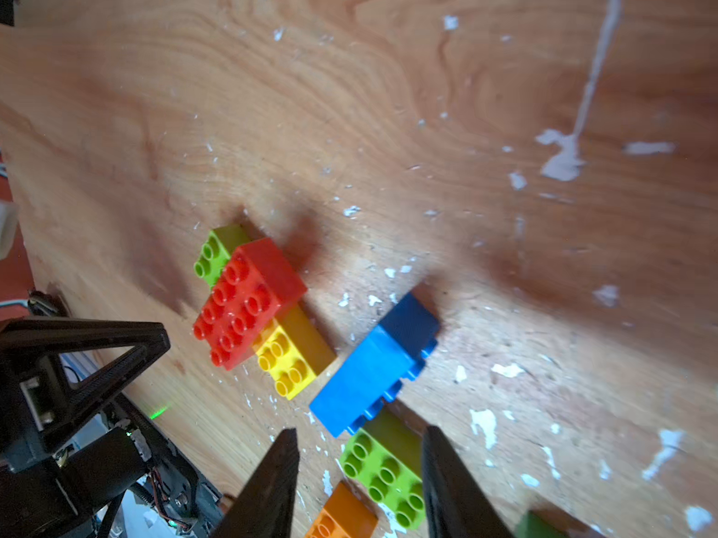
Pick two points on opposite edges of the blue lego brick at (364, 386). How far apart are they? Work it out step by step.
Physical span ~ 6.9 cm
Edges: (327, 429), (430, 313)
Span in pixels = sqrt((430 - 327)**2 + (429 - 313)**2) = 155 px
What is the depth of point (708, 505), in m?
0.105
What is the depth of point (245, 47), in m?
0.152
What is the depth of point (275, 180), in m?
0.164
